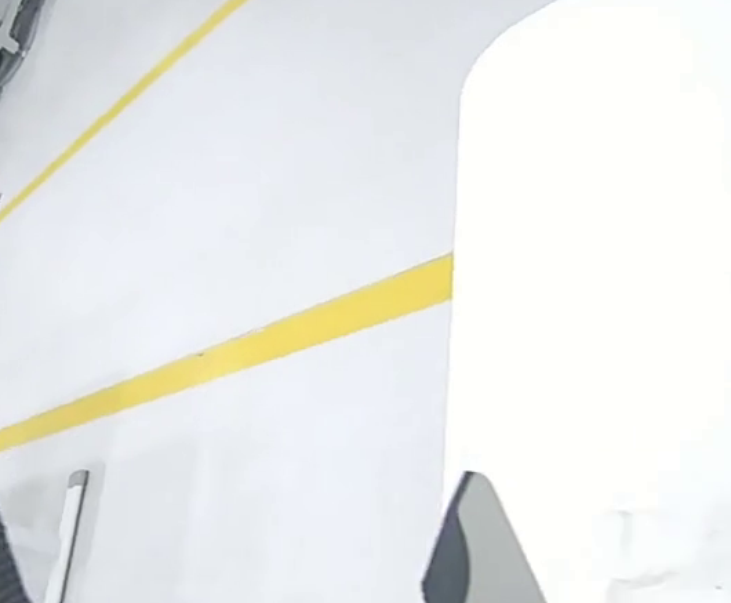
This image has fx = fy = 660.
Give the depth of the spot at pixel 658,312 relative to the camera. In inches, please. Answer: 15.1 inches
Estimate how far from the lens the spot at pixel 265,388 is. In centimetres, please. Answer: 145.3 centimetres
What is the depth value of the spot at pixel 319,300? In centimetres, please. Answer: 149.8 centimetres
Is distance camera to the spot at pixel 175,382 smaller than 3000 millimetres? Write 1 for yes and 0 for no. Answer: 1
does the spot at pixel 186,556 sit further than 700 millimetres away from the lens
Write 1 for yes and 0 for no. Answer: 1
